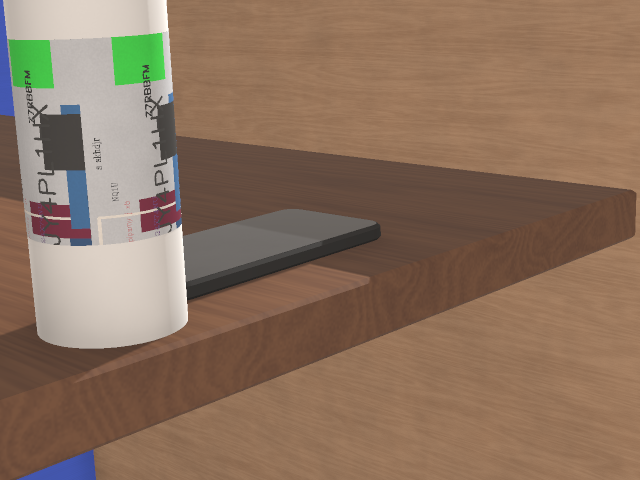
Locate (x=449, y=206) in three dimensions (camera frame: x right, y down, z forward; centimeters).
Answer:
(7.5, -1.9, 63.9)

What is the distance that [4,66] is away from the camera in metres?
1.45

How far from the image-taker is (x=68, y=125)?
0.40m

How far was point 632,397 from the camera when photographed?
0.98 m

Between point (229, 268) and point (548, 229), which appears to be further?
point (548, 229)

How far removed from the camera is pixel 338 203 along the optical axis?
2.159 ft

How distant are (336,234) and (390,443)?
27.58 inches

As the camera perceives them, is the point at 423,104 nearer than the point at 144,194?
No

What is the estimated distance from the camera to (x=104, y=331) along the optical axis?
417 millimetres

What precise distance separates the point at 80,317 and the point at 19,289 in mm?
98

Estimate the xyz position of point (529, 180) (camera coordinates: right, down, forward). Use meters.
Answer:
(0.133, -0.038, 0.705)

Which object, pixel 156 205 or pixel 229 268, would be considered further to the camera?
pixel 229 268

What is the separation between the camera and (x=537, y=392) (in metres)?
1.05

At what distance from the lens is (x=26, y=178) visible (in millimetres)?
415

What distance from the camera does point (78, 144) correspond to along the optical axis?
399 mm

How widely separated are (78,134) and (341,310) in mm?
147

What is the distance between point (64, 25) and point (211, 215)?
0.847 feet

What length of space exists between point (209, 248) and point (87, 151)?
5.40 inches

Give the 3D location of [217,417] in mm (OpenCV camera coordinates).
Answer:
(-131, 227, 1416)

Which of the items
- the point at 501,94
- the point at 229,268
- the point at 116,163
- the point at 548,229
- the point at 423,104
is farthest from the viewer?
the point at 423,104

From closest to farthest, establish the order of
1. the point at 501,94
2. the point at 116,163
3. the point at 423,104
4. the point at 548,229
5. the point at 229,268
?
the point at 116,163 → the point at 229,268 → the point at 548,229 → the point at 501,94 → the point at 423,104

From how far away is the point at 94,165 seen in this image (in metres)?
0.40

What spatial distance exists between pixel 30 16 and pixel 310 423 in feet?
3.12
